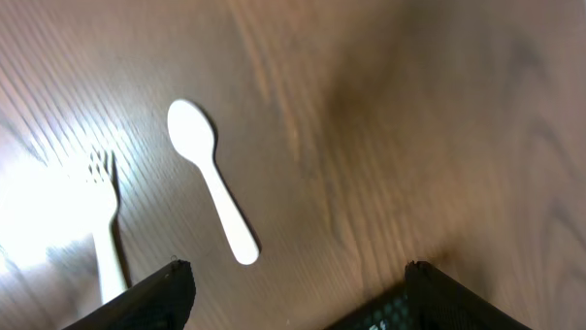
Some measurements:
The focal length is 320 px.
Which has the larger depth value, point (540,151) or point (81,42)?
point (540,151)

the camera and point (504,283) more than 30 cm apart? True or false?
true

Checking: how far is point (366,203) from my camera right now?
31.6 cm

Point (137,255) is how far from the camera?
28.2 cm

